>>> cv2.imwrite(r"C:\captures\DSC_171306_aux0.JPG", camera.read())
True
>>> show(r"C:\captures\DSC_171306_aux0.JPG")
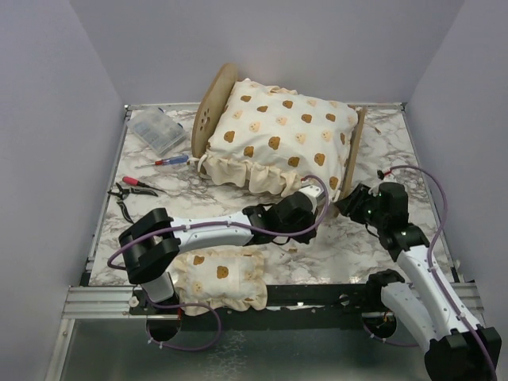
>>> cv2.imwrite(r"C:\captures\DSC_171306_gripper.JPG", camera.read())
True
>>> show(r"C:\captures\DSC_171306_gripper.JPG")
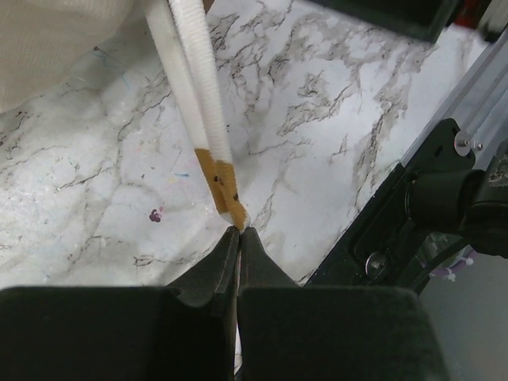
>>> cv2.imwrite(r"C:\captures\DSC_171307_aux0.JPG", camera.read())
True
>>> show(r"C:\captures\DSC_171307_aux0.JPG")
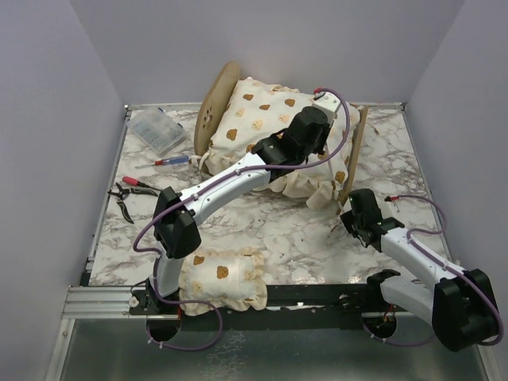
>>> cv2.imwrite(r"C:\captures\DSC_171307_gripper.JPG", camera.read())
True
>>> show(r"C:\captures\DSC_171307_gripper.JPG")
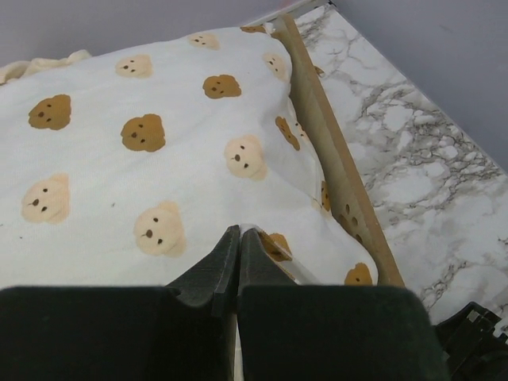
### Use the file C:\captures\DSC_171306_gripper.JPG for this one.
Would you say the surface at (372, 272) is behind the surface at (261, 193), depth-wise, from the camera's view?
Yes.

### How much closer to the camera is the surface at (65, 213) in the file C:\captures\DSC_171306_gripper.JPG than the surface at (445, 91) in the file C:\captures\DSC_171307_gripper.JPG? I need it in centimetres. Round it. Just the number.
31

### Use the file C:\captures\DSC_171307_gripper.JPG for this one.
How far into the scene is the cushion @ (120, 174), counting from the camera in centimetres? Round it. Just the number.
23

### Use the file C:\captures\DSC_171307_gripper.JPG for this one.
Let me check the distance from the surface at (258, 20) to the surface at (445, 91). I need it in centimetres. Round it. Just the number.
36

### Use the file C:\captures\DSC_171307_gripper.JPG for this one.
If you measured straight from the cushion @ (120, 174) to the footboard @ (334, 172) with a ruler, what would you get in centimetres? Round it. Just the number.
21

